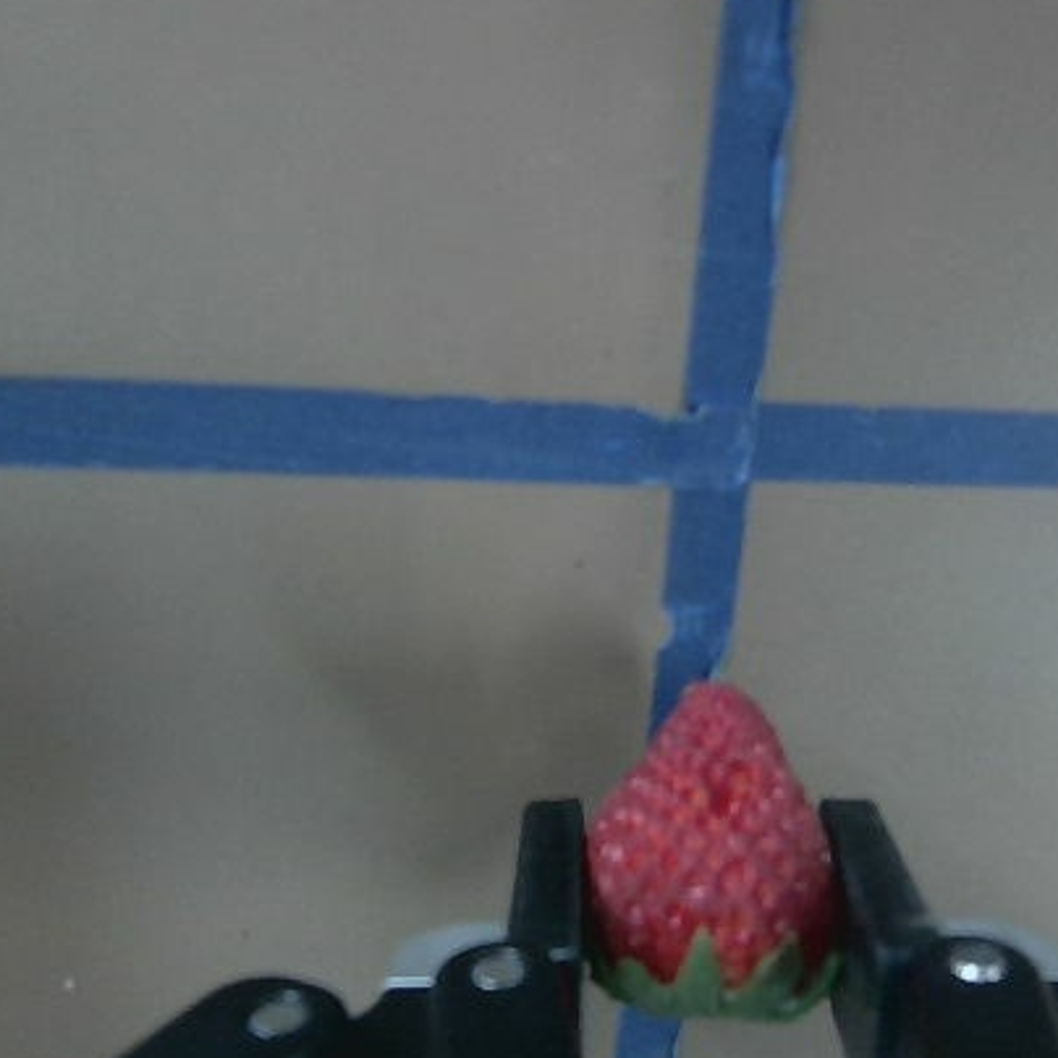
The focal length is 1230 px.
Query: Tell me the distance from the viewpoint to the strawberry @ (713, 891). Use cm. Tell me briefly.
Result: Close to 13.5 centimeters.
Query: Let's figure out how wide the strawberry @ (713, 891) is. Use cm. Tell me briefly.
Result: About 2.7 centimeters.
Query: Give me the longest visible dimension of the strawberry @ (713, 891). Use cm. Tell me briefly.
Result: Approximately 4.0 centimeters.
